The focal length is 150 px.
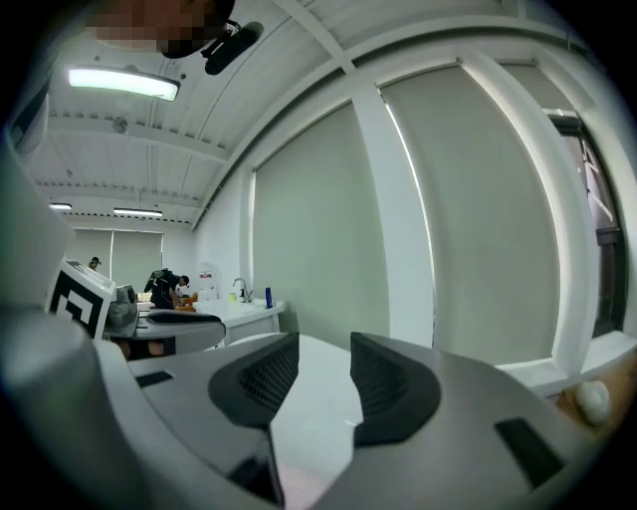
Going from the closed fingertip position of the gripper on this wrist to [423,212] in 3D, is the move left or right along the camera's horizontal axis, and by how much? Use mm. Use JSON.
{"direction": "right", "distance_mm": 506}

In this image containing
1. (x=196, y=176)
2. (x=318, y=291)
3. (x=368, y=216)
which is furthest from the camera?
(x=196, y=176)

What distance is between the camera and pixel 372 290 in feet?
2.935

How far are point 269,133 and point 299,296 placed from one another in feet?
6.297

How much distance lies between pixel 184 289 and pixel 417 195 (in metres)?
5.779

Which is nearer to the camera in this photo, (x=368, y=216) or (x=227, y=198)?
(x=368, y=216)

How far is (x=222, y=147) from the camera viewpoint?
5.500ft

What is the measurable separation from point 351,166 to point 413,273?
0.860 meters

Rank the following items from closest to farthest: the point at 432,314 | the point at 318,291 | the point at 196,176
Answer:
the point at 432,314, the point at 318,291, the point at 196,176

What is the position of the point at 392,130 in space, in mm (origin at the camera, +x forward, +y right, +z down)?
(687, 434, -775)

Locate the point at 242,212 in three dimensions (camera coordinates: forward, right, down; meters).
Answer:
(1.758, -1.013, -0.601)

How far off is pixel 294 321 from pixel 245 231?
125.9 cm

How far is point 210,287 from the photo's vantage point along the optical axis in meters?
2.196

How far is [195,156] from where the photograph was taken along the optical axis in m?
1.666

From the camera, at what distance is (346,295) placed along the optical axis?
1003 mm

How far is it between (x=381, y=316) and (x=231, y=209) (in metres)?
2.306

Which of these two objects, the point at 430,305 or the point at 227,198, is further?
the point at 227,198

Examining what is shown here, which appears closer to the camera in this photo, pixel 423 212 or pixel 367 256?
pixel 423 212

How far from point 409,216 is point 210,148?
2.559 metres

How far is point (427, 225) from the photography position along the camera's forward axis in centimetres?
70.9

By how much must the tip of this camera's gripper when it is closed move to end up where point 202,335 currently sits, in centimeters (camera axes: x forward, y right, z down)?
(1.6, -11.7, 2.7)

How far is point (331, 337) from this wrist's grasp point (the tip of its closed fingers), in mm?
1105

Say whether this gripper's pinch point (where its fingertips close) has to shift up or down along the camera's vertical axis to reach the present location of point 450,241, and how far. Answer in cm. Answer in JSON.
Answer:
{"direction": "up", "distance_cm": 14.7}

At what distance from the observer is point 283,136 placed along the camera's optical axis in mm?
1422

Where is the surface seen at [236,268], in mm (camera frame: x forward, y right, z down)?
(1737, -1063, 117)

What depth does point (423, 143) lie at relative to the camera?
2.275ft

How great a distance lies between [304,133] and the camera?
1335 mm
